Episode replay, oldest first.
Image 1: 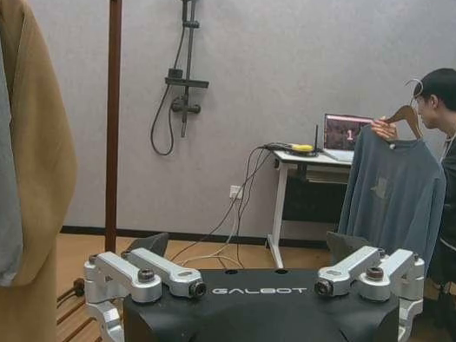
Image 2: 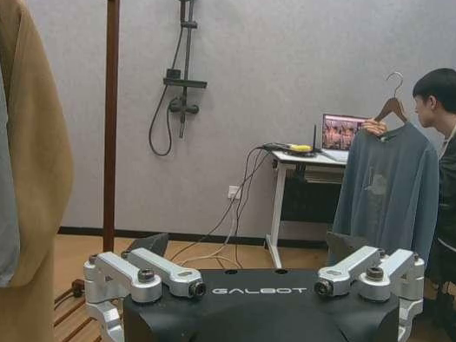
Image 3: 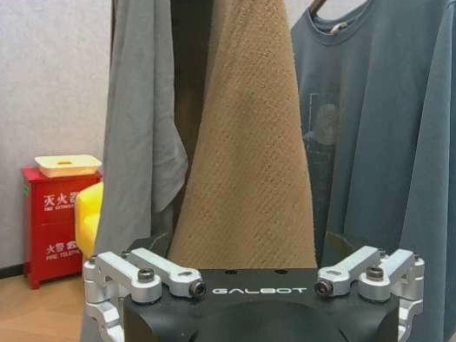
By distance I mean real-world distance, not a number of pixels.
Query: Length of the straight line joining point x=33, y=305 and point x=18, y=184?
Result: 59 cm.
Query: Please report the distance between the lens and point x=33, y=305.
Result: 156 cm.
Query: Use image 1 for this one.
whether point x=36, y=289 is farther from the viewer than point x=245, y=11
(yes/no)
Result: No.
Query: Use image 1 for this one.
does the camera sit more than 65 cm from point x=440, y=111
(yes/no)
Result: Yes.
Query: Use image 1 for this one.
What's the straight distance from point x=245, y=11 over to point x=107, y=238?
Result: 160 cm.
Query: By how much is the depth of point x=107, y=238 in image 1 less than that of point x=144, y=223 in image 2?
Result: 84 cm.
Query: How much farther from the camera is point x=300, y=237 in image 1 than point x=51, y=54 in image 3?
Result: 82 cm.
